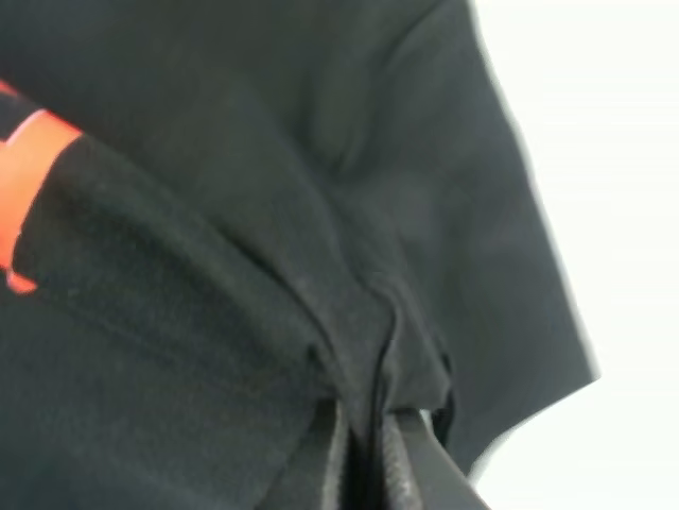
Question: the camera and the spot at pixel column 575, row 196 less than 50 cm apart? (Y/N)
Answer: Y

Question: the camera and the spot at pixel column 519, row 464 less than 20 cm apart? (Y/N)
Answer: N

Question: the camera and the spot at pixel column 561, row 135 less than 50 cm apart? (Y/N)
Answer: Y

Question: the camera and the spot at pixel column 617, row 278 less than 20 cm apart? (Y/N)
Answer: N

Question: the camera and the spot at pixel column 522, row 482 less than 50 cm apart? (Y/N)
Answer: Y

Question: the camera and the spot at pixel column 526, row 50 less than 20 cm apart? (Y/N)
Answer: N

